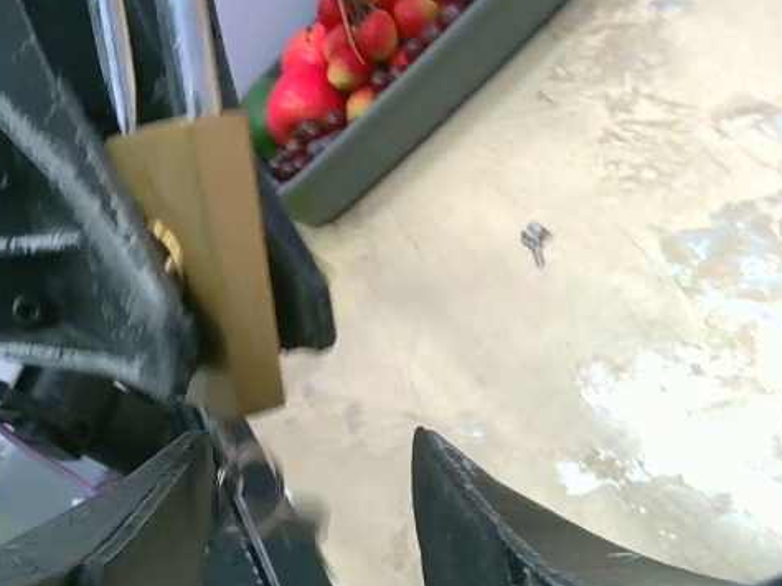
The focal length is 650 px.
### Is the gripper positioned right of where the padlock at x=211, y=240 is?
Yes.

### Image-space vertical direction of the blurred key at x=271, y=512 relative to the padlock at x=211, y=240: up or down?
Down.

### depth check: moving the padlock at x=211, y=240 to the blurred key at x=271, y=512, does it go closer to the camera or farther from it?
Farther.

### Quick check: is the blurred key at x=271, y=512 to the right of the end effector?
No.

